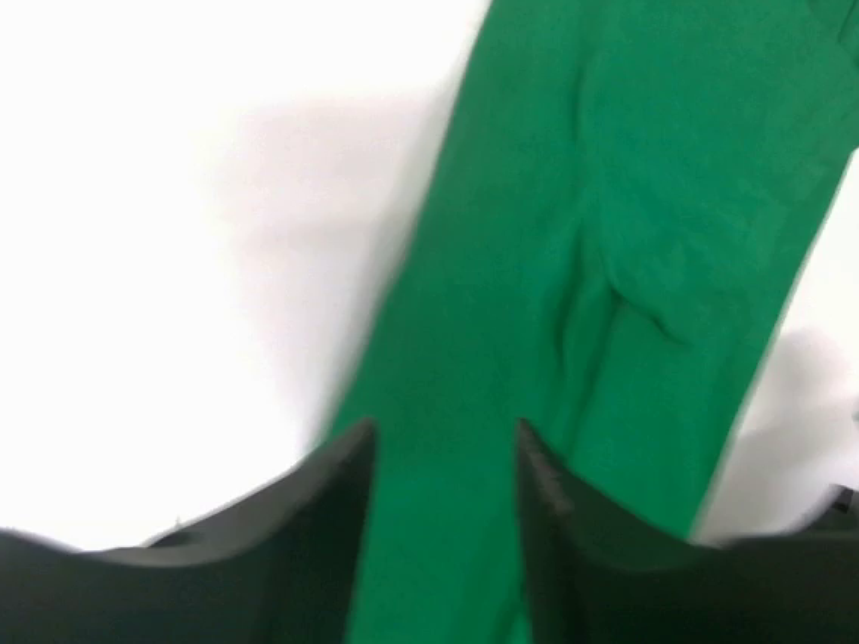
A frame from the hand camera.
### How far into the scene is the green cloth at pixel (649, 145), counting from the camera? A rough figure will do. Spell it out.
Twenty-seven centimetres.

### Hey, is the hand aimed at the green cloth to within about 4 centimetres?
No.

